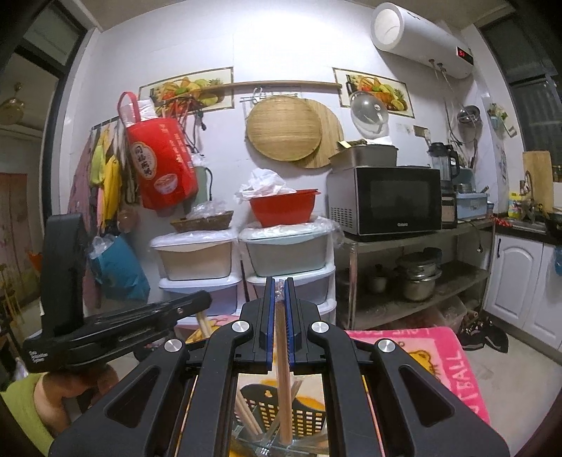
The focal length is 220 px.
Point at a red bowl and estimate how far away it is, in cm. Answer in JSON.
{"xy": [287, 208], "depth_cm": 77.8}
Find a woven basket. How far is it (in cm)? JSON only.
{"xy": [213, 223], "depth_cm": 78.7}
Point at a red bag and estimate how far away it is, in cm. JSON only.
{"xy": [161, 158], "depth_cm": 74.4}
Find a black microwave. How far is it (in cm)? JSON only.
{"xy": [369, 200], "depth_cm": 74.9}
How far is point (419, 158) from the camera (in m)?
1.15
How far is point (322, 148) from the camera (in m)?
1.05
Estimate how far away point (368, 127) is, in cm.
105.5
